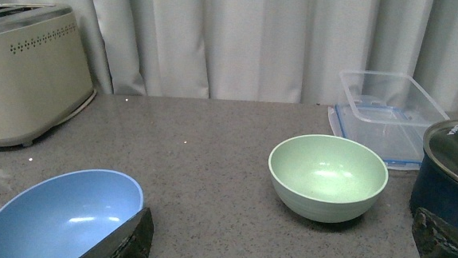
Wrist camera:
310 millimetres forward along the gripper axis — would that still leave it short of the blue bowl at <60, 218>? no
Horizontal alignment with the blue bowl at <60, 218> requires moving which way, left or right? left
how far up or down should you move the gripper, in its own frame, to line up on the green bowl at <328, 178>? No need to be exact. 18 centimetres down
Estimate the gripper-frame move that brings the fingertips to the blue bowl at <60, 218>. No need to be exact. 22 centimetres left, 18 centimetres down, 19 centimetres forward
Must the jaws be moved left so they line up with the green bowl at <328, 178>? no
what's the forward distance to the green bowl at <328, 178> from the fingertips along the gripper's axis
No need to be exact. 27 centimetres
